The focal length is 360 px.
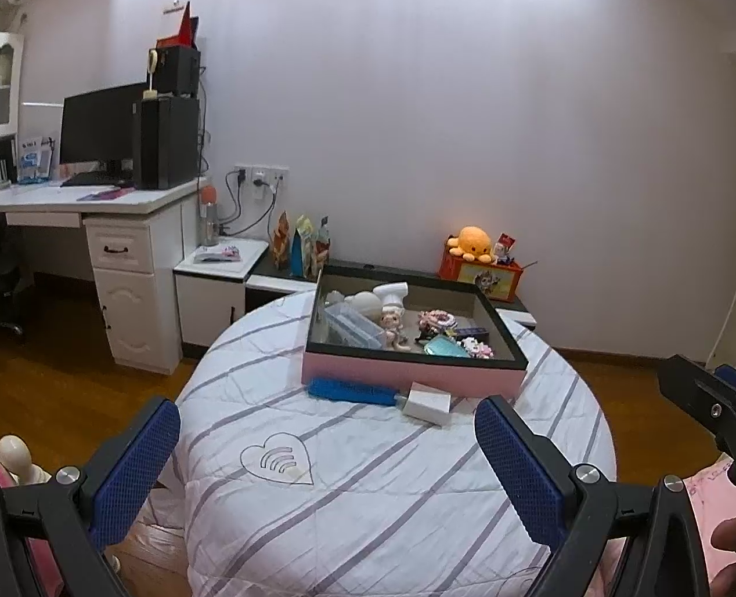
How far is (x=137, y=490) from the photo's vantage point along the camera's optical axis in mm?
68

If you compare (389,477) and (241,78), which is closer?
(389,477)

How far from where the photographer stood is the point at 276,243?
55.57 inches

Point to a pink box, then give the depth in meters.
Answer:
[408, 375], 0.407 meters

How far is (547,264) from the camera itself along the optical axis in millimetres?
1649

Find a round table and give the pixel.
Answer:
[379,493]

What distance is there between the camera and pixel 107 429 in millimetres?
965

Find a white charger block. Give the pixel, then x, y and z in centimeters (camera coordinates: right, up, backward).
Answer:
[427,403], at (6.8, -11.6, -38.2)

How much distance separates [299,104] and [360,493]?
1.46m

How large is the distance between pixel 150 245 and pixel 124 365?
2.027 feet

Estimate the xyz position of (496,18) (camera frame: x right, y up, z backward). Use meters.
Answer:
(0.618, 1.219, -1.146)

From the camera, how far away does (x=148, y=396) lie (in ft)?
3.80

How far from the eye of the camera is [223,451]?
0.29 m

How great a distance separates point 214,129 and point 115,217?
62.8 cm

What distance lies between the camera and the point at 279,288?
1.28m

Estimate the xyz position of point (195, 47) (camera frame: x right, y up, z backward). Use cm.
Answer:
(-67.6, 104.7, -107.9)

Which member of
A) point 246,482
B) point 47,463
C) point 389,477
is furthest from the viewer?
point 47,463

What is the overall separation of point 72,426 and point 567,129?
2.42m

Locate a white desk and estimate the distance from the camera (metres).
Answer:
(100,203), 0.947 metres

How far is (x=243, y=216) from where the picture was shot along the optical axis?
1.51 metres

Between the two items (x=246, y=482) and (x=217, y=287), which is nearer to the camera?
(x=246, y=482)
